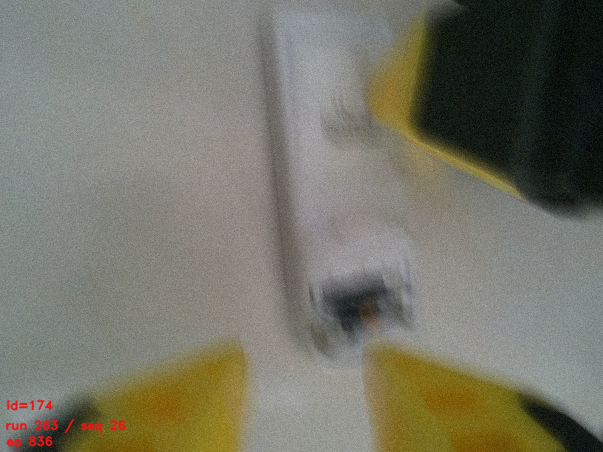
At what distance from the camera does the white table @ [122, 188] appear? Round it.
13cm
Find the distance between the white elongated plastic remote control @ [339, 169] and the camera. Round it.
15cm
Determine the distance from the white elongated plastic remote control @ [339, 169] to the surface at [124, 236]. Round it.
8cm
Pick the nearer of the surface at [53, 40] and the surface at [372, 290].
the surface at [53, 40]
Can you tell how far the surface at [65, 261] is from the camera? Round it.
13cm
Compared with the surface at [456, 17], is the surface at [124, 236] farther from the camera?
yes
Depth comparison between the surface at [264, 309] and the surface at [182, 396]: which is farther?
the surface at [264, 309]
